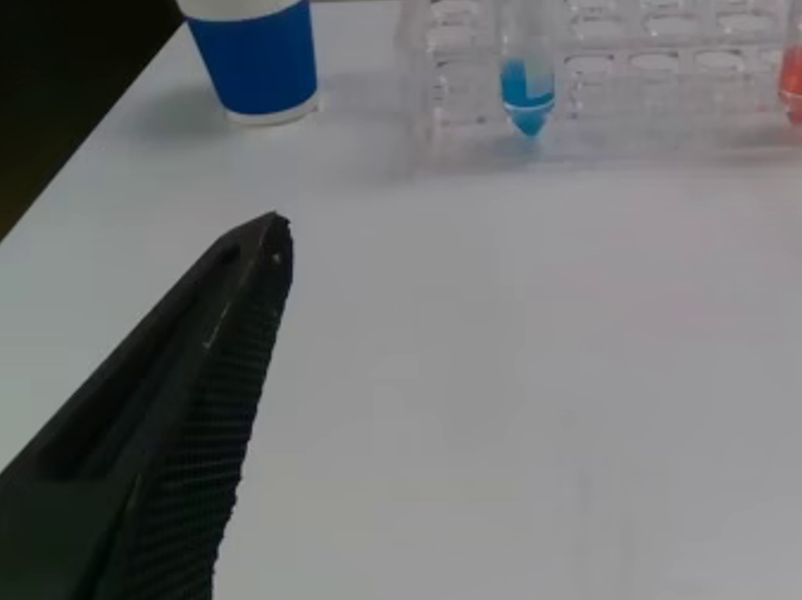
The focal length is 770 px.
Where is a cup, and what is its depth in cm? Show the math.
Position in the image: (258, 39)
Edge pixels: (194, 33), (310, 24)
Span in the image = sqrt((310 - 194)**2 + (33 - 24)**2) = 116 px
Actual span ~ 6.3 cm
Depth = focal length * actual span / span in the image = 770 * 6.3 / 116 = 41.8 cm
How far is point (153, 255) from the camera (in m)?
0.377
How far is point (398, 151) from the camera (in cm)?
43.6
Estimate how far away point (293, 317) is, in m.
0.340
